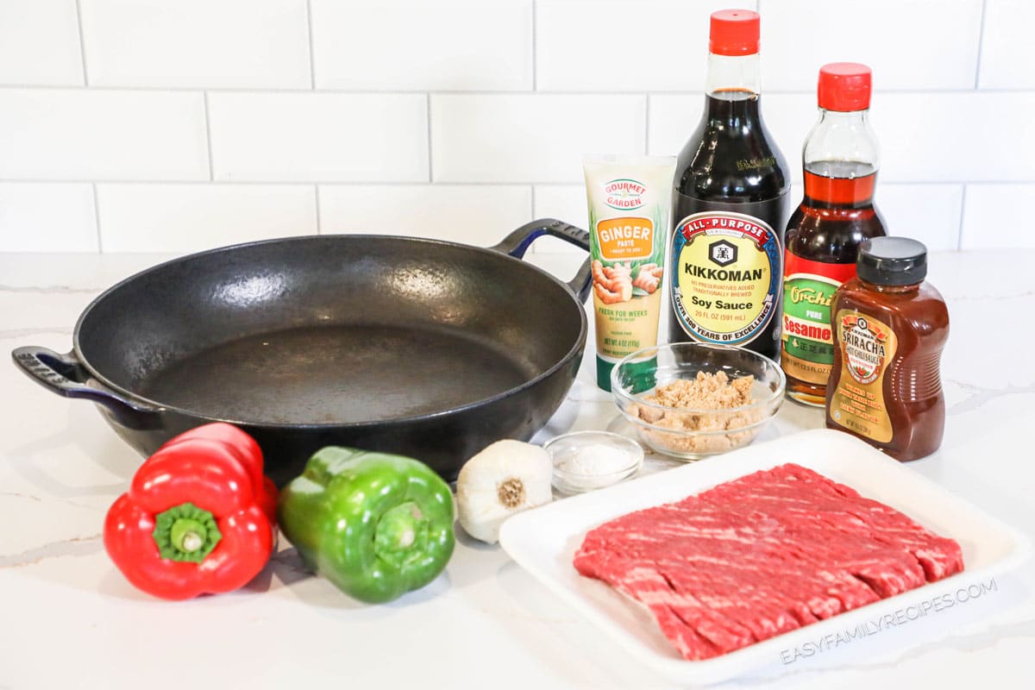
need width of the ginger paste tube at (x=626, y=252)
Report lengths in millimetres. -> Around 46 mm across.
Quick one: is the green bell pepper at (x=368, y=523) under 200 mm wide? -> Yes
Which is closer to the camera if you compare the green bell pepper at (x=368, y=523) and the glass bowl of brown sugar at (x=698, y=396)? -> The green bell pepper is nearer.
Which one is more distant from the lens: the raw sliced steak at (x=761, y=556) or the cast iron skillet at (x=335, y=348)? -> the cast iron skillet
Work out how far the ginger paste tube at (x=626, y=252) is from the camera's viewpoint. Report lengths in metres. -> 1.177 m, roughly.
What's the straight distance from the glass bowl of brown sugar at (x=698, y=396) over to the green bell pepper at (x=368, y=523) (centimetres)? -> Close to 26.7 cm.
